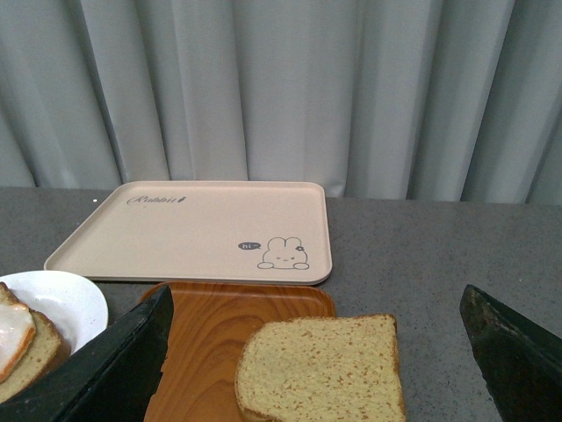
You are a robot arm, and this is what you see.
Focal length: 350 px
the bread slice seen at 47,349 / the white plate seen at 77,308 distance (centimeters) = 6
